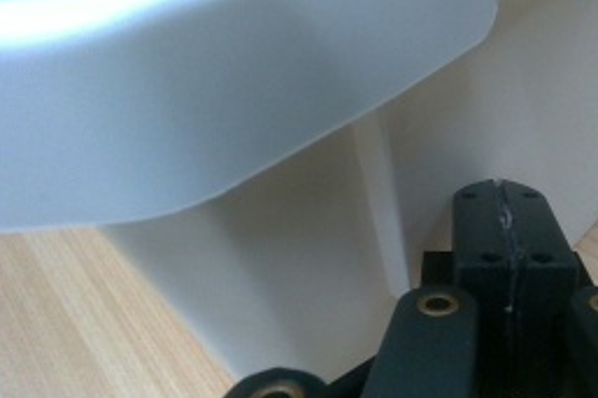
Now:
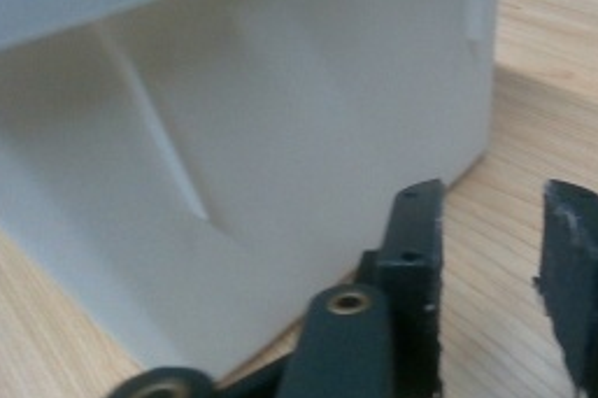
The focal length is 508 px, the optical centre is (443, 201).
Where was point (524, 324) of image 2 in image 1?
out of view
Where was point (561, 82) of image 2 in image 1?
out of view
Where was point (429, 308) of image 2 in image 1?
on the gripper
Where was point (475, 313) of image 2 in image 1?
out of view
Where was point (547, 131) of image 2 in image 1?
out of view
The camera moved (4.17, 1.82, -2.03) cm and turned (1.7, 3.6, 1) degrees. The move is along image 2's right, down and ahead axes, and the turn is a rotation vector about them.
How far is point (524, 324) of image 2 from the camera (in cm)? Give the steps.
Match in image 1: out of view, so can't triangulate
Estimated depth ≈ 16.9 cm
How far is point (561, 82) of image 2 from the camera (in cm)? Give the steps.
Match in image 1: out of view, so can't triangulate
Estimated depth ≈ 27.7 cm
